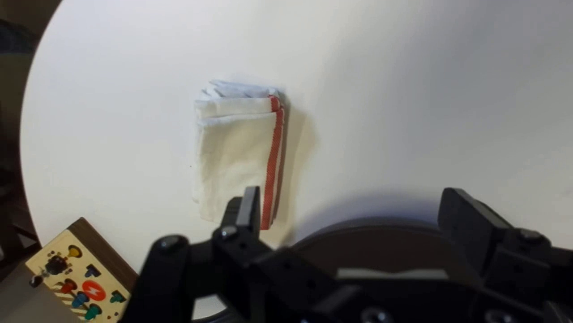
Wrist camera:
Prompt: depth check: the point at (487,91) vs the towel at (237,154), which is farther
Reply in plain English.
Response: It's the towel at (237,154).

Prompt: For the point at (314,311) and the point at (197,68), whose distance to the camera is larger? Reply in plain English.
Response: Probably the point at (197,68).

Prompt: Camera distance of the point at (556,233)? Reply in plain English.
Response: About 31.5 centimeters.

Prompt: Compute the norm of the vector from the towel at (237,154) to the point at (413,40). Reply in plain English.
Response: 19.9 centimeters

Prompt: the depth at the point at (483,110)? Reply in plain English.
Response: The point at (483,110) sits about 29.0 centimeters away.

Prompt: Tell me how far it is between the point at (487,91) and the point at (556,233). Reply in plain English.
Response: Around 15.8 centimeters.

Prompt: What is the distance between the camera and the point at (413,40)? Reply in plain English.
Response: 28.3 centimeters from the camera.

Prompt: how about the point at (204,139), is it farther than 20 centimeters from the camera
Return a boolean.
Response: True

